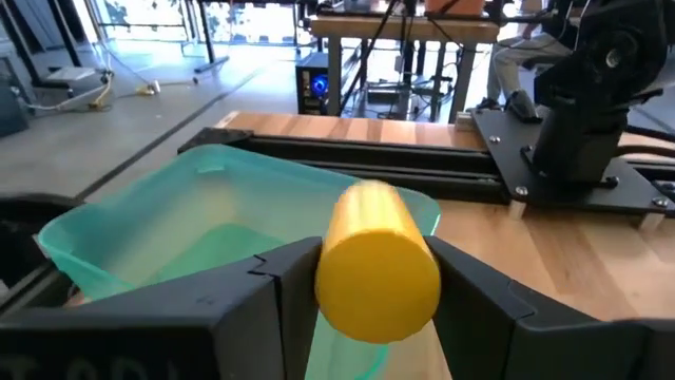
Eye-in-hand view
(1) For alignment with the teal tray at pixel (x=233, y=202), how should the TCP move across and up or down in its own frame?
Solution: Left 0.094 m and down 0.041 m.
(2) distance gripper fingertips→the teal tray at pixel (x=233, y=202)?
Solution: 0.182 m.
